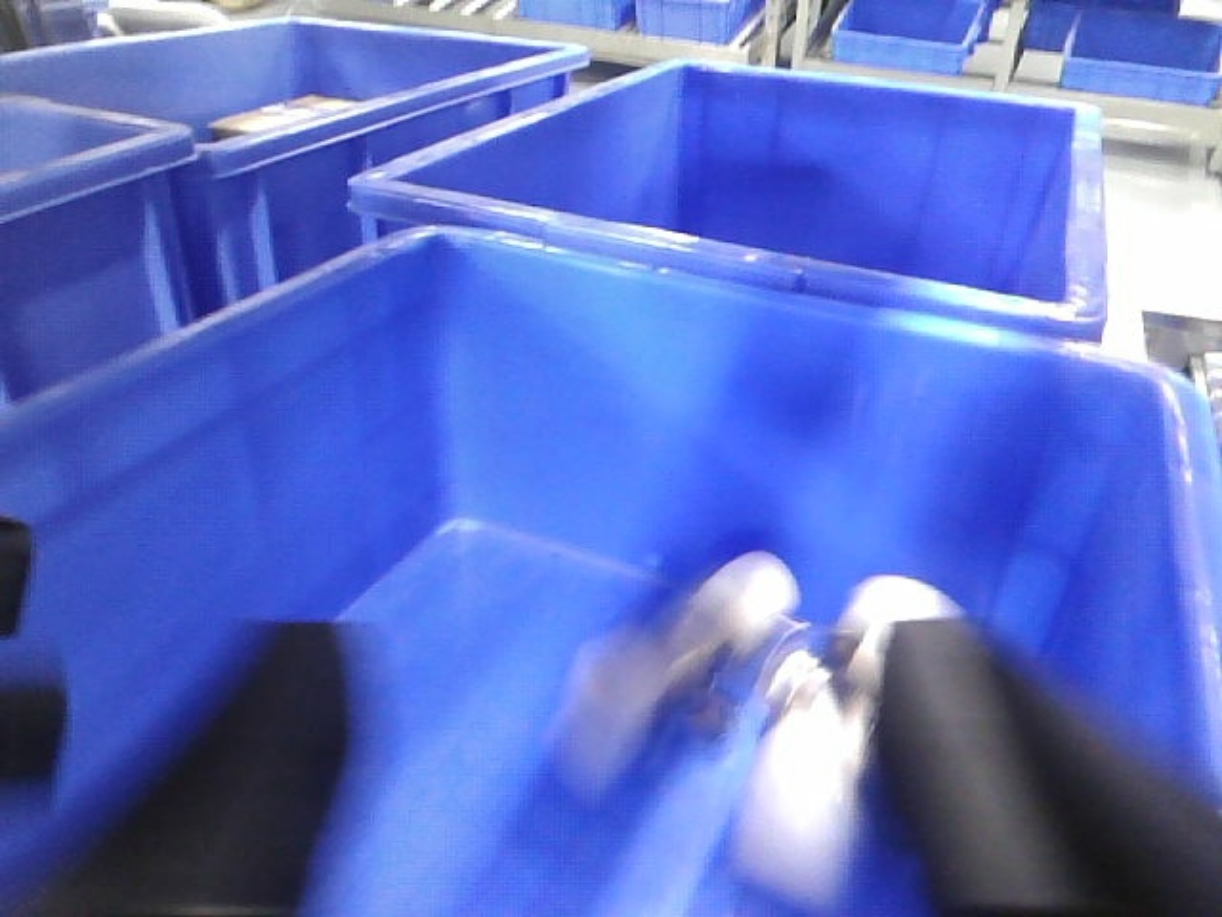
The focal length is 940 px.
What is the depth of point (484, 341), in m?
0.459
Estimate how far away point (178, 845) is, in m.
0.075
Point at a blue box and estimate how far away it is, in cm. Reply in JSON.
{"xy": [757, 176], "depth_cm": 84.8}
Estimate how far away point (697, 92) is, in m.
0.834
